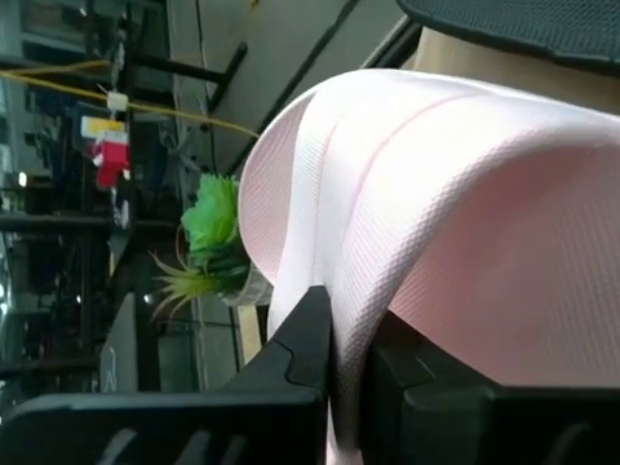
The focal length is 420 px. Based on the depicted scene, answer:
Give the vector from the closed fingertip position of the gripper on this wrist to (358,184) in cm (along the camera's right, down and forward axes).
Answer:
(0.3, -3.0, -1.2)

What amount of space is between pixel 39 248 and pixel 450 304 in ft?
12.234

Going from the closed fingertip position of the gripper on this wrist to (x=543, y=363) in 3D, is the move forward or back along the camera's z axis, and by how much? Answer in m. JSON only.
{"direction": "forward", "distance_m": 0.028}

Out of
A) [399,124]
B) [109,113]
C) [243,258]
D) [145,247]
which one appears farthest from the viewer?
[145,247]

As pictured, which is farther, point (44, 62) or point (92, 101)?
point (44, 62)

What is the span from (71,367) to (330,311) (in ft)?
4.795

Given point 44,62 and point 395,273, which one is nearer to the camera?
point 395,273

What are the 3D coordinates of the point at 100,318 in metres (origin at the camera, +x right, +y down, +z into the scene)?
(-1.584, 0.648, 3.127)

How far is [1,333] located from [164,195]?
1561mm

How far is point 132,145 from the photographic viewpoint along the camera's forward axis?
2.407m

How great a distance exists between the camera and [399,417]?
0.199 ft

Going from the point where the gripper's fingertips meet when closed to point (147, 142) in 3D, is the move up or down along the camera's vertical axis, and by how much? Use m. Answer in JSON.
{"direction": "up", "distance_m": 0.790}

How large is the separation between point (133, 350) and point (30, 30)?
3.772 meters

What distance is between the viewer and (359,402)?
0.265 ft

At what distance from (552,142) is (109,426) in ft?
0.250

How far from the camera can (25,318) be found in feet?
9.917

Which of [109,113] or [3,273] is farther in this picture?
[3,273]

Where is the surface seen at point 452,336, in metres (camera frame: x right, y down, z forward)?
(0.048, 0.035, 0.143)

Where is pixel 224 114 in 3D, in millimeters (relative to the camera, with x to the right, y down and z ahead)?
(-719, -986, 3505)

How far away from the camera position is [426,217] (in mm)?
72

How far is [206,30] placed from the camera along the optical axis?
12.924ft

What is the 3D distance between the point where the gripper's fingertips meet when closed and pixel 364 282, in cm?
3.3

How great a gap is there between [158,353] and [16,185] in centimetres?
314.2

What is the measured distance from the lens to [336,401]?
0.271 ft

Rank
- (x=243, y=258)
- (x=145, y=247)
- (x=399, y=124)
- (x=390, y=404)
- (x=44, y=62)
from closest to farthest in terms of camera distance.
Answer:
(x=390, y=404) → (x=399, y=124) → (x=243, y=258) → (x=145, y=247) → (x=44, y=62)

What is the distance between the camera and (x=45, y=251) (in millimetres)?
3203

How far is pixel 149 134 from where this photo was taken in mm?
3606
